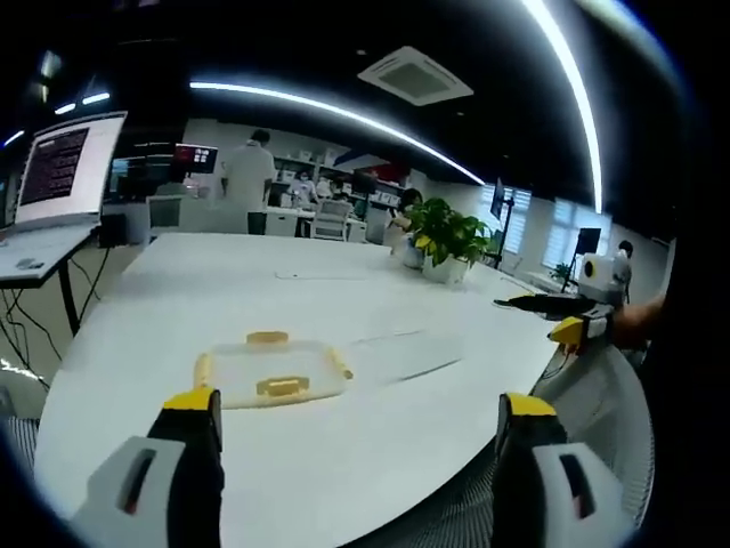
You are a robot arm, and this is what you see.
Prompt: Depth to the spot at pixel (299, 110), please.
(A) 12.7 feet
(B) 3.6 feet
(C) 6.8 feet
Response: (A)

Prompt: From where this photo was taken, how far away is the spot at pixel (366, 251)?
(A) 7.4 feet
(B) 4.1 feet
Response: (B)

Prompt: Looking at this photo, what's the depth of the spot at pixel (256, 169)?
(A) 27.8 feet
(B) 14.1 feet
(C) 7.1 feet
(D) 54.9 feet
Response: (C)

